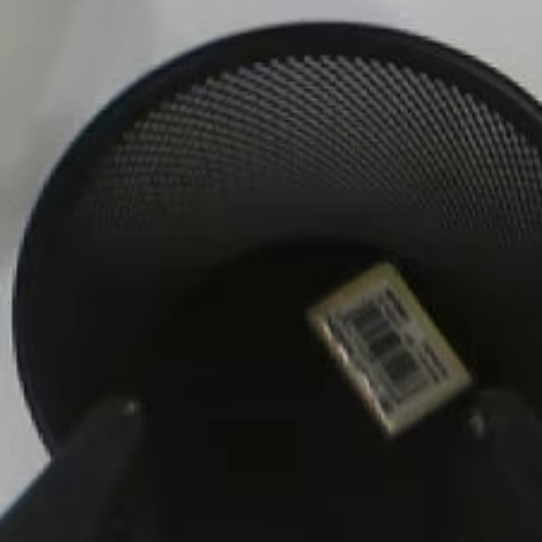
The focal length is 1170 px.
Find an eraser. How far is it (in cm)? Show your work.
Location: (384, 344)
Edges: (347, 284), (433, 414)
Apparent size = sqrt((433 - 347)^2 + (414 - 284)^2) = 156 px
Real size ≈ 3.2 cm
Depth = focal length * real size / apparent size = 1170 * 3.2 / 156 = 24.0 cm
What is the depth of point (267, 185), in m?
0.21
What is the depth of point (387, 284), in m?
0.25
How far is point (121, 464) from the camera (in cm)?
9.9
